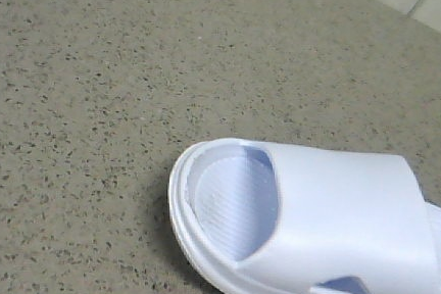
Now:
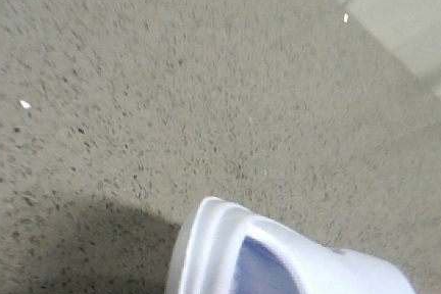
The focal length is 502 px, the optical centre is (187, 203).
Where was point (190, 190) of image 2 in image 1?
[238, 123]
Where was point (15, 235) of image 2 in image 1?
[95, 129]
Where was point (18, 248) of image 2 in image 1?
[96, 136]
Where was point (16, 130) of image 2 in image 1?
[98, 74]
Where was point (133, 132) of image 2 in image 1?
[187, 83]
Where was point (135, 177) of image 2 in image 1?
[188, 109]
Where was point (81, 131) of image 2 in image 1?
[145, 79]
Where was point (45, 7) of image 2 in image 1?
[122, 12]
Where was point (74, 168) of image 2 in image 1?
[139, 99]
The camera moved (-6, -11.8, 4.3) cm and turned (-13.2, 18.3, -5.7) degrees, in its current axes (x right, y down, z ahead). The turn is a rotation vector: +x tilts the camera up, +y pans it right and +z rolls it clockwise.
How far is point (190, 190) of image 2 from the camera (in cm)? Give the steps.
In image 1: (238, 123)
Lens distortion: small
Without the rotation = (238, 123) rotated by (13.2, -18.3, 5.7) degrees = (88, -8)
Shift in y = -8 - 190 = -198 px
Pixels from centre = -8 - 203 = -211 px
Depth = (focal length * move down - pixels from centre * move ahead) / shift = (502 * (-11.8) - (-211) * 4.3) / (-198) = (-5923.6 - (-907.3)) / (-198) = -5016.3 / (-198) = 25.3 cm
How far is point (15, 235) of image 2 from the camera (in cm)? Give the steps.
In image 1: (95, 129)
Lens distortion: small
Without the rotation = (95, 129) rotated by (13.2, -18.3, 5.7) degrees = (-86, -34)
Shift in y = -34 - 235 = -269 px
Pixels from centre = -34 - 203 = -237 px
Depth = (focal length * move down - pixels from centre * move ahead) / shift = (502 * (-11.8) - (-237) * 4.3) / (-269) = (-5923.6 - (-1019.1)) / (-269) = -4904.5 / (-269) = 18.2 cm
